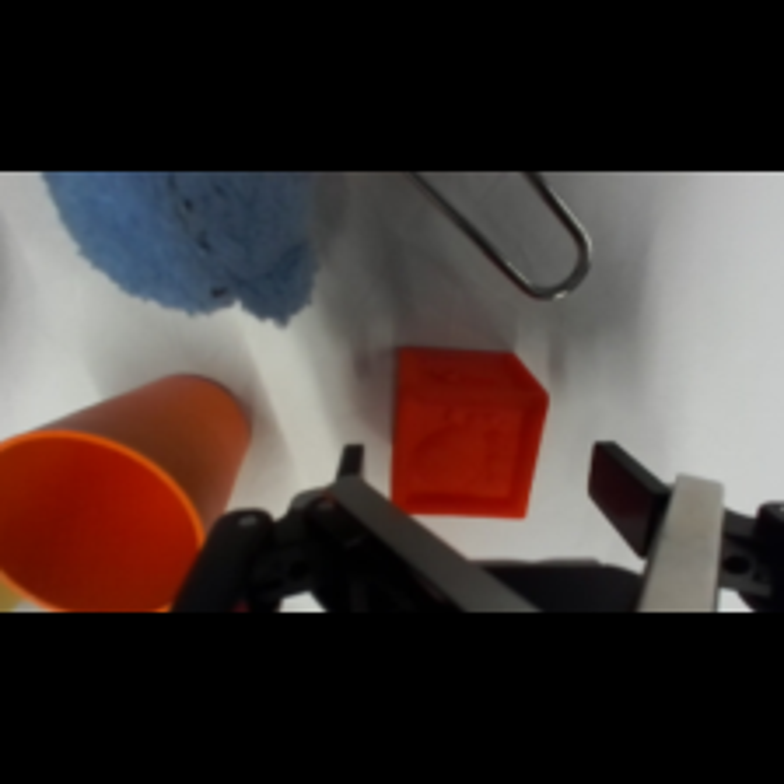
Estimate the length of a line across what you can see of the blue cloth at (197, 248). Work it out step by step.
Actual size: about 5.6 cm
Opposite edges: (78, 248), (313, 248)
Size in pixels = 313 - 78 = 235 px
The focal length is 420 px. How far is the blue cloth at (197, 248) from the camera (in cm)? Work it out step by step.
Distance = focal length * actual size / size in pixels = 420 * 5.6 / 235 = 10.0 cm
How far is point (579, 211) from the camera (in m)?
0.171
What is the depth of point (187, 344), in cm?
19.5
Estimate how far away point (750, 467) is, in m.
0.210
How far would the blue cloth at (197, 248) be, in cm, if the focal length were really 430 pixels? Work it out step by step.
Distance = focal length * actual size / size in pixels = 430 * 5.6 / 235 = 10.2 cm
